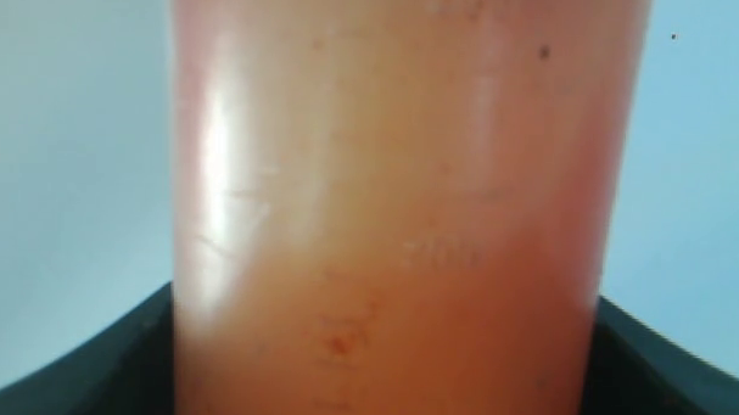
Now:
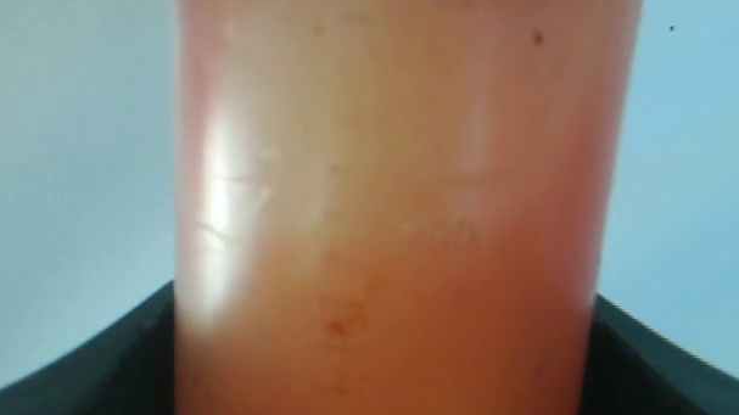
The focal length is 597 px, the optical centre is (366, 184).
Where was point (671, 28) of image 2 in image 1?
[673, 37]
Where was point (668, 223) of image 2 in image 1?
[666, 231]
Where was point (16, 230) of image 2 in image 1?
[12, 224]
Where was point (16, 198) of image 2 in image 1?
[12, 192]
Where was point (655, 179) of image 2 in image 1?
[654, 187]
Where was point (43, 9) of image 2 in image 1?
[44, 2]
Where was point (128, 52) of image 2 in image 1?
[129, 48]
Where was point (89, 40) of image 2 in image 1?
[90, 35]
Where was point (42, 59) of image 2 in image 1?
[41, 52]
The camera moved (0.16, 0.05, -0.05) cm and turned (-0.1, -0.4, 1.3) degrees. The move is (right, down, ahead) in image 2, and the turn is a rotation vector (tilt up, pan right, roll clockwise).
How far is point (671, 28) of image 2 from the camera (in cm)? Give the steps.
In image 1: (673, 37)
Lens distortion: small
With the camera's turn undone = (673, 37) rotated by (0.1, 0.4, -1.3) degrees = (675, 28)
Shift in x = 675 - 671 = 4 px, too small to triangulate
Depth: about 34.3 cm
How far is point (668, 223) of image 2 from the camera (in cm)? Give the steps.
In image 1: (666, 231)
Lens distortion: small
With the camera's turn undone = (666, 231) rotated by (0.1, 0.4, -1.3) degrees = (672, 223)
Shift in x = 672 - 668 = 4 px, too small to triangulate
Depth: about 33.0 cm
